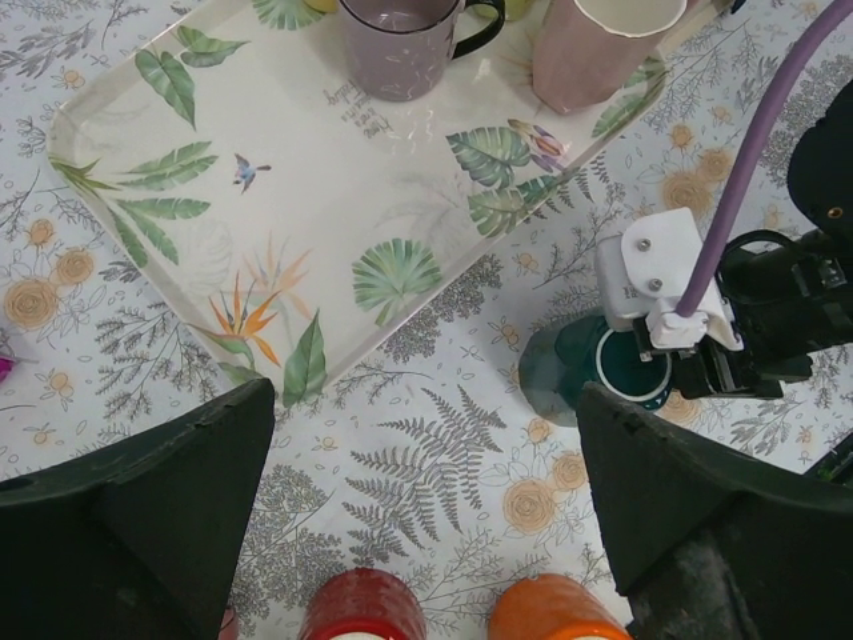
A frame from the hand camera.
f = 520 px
1. Held up as a printed transparency and seen from its printed side, which side of the mauve mug at pixel (400, 54) would the pale pink mug at pixel (587, 60) be on, right or left?
right
2. Nudging the pale pink mug at pixel (587, 60) sideways with fingers on its right side in the camera's view: toward the gripper or away from the gripper?
toward the gripper
3. After turning the image 90 degrees clockwise, is the orange mug at pixel (560, 616) below or above the red mug at pixel (363, 607)?
below
4. From the camera's view, if a tape measure were pulled out from the gripper to reach the orange mug at pixel (560, 616), which way would it extend, left or right?
right
